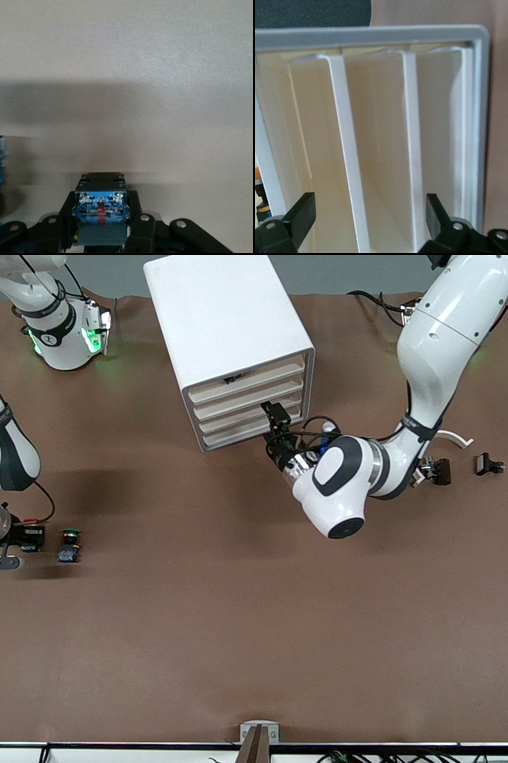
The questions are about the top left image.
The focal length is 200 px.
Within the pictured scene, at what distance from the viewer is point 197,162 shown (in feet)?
0.560

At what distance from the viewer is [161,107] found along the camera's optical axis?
15.9 centimetres

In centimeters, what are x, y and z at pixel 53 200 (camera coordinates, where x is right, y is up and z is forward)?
(-6.2, -6.2, 16.8)

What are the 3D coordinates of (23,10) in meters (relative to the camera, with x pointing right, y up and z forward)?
(-0.071, 0.081, 0.138)

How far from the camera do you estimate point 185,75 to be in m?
0.156

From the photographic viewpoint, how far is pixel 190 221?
0.365ft

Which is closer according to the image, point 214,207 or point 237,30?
point 237,30

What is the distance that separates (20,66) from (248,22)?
168mm

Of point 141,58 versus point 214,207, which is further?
point 214,207

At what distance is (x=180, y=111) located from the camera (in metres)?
0.161

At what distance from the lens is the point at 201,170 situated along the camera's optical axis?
172 millimetres

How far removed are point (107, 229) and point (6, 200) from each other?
3.77 inches

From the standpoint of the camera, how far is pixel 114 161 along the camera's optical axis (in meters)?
0.165

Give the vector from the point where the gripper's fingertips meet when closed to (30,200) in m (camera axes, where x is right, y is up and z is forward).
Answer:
(-0.062, -0.002, 0.004)

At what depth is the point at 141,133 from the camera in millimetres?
162

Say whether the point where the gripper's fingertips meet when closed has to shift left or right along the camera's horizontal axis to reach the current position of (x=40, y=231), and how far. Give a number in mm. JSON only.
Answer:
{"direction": "left", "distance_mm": 26}

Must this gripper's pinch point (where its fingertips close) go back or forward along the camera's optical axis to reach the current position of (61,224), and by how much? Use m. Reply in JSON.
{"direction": "back", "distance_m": 0.052}

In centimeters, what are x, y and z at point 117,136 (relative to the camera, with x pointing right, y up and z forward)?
(-0.7, -0.8, 16.1)

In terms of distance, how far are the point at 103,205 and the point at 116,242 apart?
0.079 feet

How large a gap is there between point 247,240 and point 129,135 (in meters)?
0.147

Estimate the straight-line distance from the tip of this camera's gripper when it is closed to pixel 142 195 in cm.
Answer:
3.4

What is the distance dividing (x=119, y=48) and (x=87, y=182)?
9.8 cm

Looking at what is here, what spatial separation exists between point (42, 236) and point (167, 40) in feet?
0.478

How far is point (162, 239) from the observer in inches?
4.17
